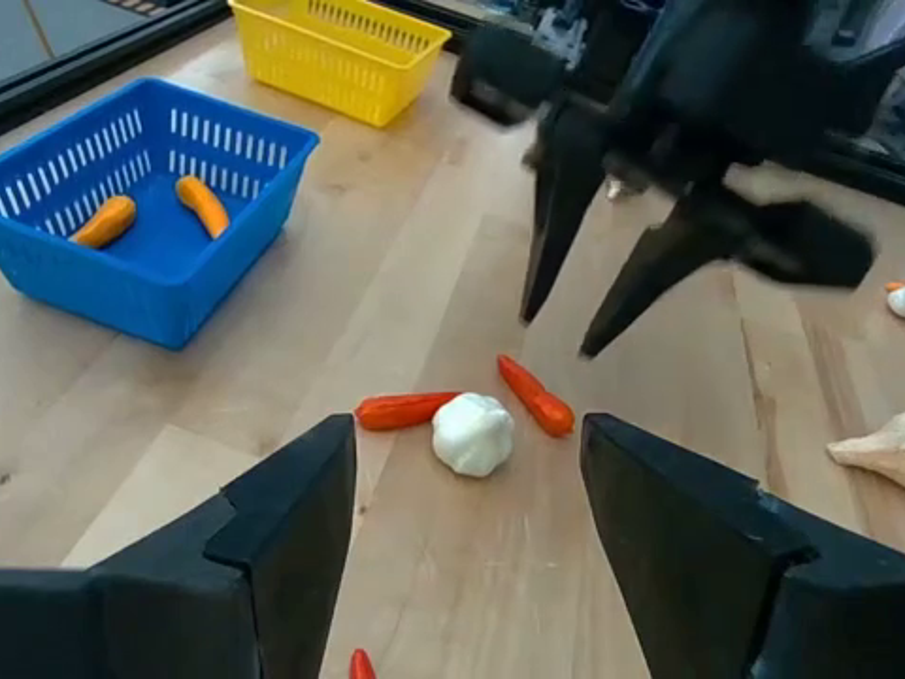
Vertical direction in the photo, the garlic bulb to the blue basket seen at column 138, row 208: up.
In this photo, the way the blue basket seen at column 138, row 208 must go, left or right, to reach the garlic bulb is right.
